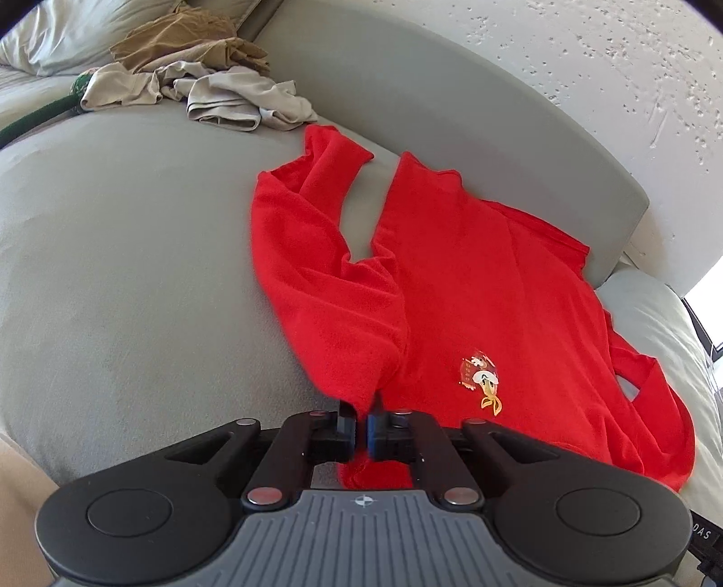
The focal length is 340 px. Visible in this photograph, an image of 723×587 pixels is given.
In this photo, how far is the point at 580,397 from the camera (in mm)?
282

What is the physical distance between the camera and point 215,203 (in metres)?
0.238

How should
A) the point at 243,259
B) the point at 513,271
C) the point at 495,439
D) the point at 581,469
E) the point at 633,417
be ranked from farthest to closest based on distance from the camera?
the point at 513,271
the point at 633,417
the point at 243,259
the point at 495,439
the point at 581,469

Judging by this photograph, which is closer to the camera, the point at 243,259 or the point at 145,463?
the point at 145,463

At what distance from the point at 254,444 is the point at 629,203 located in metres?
0.715

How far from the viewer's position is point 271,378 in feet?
0.534

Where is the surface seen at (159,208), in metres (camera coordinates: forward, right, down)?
(0.206, -0.152, -0.081)

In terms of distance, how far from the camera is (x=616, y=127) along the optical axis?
0.481m

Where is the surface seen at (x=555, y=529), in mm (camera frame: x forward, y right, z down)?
(45, 35, 39)

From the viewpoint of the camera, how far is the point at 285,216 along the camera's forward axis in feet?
0.790

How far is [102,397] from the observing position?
11.0 cm

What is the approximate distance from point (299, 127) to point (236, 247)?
0.302m

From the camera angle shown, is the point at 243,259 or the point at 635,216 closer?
the point at 243,259

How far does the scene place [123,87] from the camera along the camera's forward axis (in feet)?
0.984

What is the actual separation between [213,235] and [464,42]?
2.219ft

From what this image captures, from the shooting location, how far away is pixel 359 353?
0.151m

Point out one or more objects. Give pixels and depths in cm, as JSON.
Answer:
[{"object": "sofa", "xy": [113, 271], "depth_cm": 15.4}, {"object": "red shirt", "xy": [475, 280], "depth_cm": 33.7}, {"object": "small cartoon badge", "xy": [481, 377], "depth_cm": 23.5}]

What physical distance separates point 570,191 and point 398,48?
0.409 m
